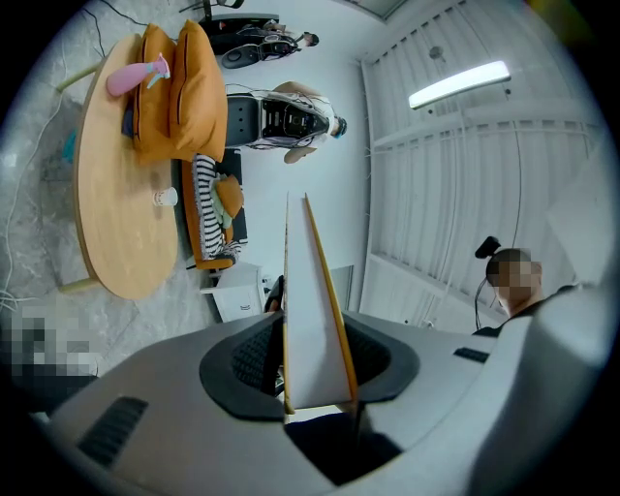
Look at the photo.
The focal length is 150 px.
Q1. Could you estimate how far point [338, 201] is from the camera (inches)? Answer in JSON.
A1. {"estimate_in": 91.5}

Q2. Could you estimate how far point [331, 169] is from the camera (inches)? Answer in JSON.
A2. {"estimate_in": 84.1}

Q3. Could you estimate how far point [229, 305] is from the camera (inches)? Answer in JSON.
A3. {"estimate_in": 69.3}

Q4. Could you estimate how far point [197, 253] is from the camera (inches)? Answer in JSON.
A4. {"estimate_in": 50.3}

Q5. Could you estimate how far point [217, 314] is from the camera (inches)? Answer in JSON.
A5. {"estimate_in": 78.8}

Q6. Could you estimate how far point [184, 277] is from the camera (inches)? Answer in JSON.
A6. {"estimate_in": 50.4}

